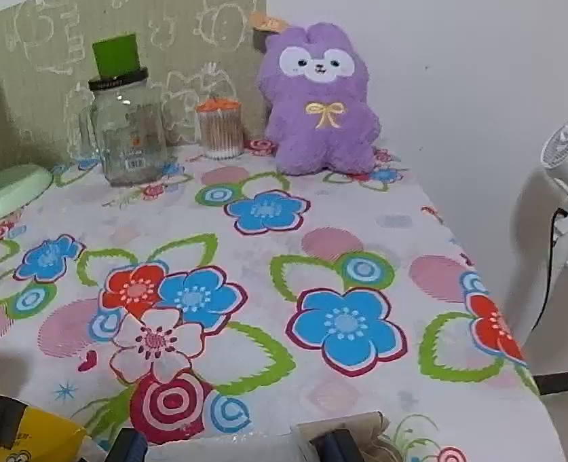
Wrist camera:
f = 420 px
Judging by eye, the surface at (435, 22) is 53.6 centimetres from the camera.
The 3D distance between the surface at (408, 396) and the surface at (472, 345) comes to 6.8 centimetres.
For the surface at (323, 289) versus the surface at (321, 427), the deeper object is the surface at (323, 289).
The distance between the camera and the surface at (499, 77) comes out to 57.5 centimetres.
The image puts the surface at (410, 7) at a depth of 52.5 centimetres.
The distance from the camera to the surface at (408, 396) is 22.1 centimetres.
